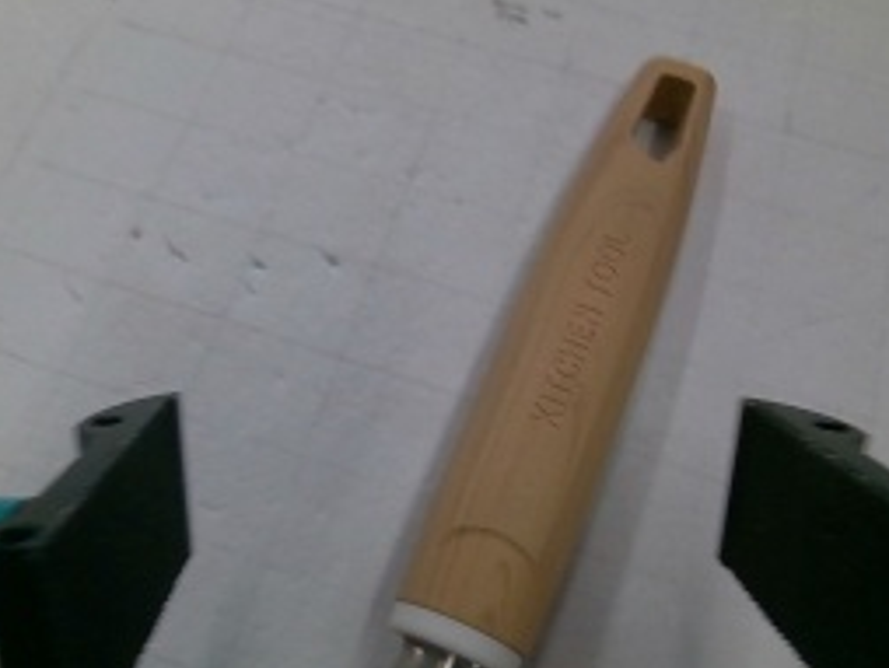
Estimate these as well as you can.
the handle at 509,515 width estimate:
2.3 centimeters
